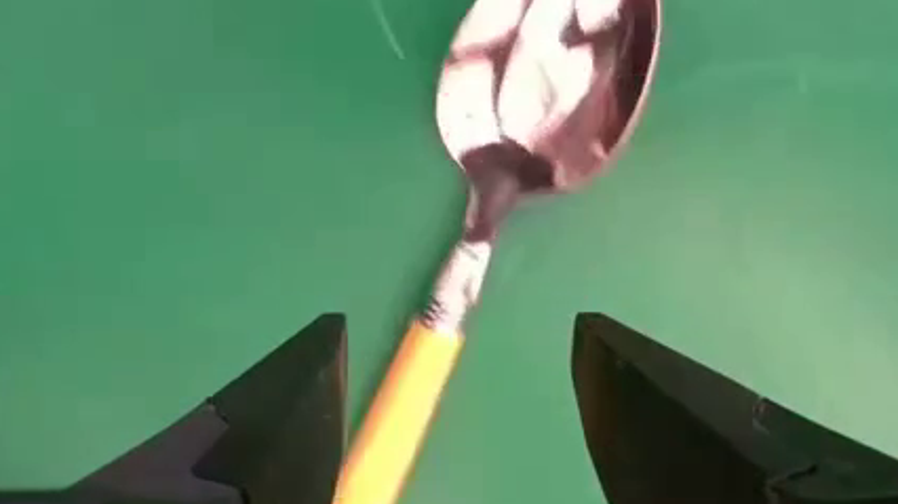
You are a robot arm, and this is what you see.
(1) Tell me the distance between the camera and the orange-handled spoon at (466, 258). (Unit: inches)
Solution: 7 in
